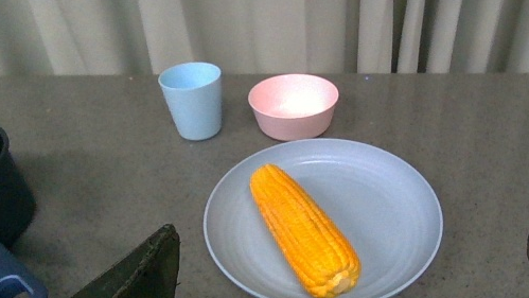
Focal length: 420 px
> 2 cm wide hole, the corn seen at (318, 251) pass or not
True or false?
False
> I want to know how far the cup seen at (6, 204) is from the camera. Report lengths in cm. Digits only.
39.6
> i need the depth for the corn seen at (318, 251)
Report lengths in cm. Digits only.
33.9
> Need depth of the bowl seen at (294, 105) from the camera. Report lengths in cm. Digits only.
61.4
